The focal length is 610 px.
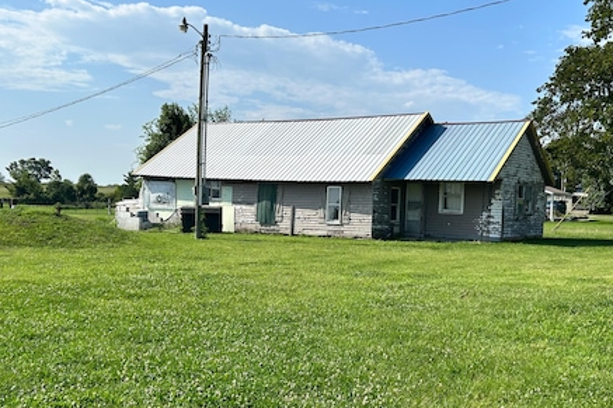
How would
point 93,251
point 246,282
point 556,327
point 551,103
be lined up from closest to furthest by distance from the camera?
point 556,327
point 246,282
point 93,251
point 551,103

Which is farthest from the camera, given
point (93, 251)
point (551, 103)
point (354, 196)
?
point (551, 103)

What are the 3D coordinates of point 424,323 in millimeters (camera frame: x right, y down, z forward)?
(1570, 1585, 8033)

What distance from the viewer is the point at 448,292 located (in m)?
10.7

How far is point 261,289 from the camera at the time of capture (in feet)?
35.6

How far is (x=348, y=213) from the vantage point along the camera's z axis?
2569 centimetres

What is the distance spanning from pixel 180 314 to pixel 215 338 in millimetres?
1492

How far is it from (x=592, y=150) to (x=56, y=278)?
25.1 meters

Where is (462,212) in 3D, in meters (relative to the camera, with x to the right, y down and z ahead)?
(6.52, 0.35, 25.13)

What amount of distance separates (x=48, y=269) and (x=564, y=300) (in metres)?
10.3

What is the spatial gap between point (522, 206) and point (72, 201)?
4932 cm

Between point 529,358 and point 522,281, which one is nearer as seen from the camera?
point 529,358

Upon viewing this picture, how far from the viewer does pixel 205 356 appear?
6359 mm

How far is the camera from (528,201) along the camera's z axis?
27.1 metres

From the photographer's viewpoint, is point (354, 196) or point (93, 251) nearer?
point (93, 251)

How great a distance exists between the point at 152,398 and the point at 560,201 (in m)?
68.3

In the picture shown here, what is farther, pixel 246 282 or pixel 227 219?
pixel 227 219

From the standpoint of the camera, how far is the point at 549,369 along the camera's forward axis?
604cm

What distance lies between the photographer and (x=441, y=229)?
25.7 m

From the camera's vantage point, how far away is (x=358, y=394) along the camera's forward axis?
207 inches

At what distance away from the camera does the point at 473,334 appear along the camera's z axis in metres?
7.44

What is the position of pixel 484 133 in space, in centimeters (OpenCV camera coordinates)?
(783, -308, 2632)

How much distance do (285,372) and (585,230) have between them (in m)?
34.0
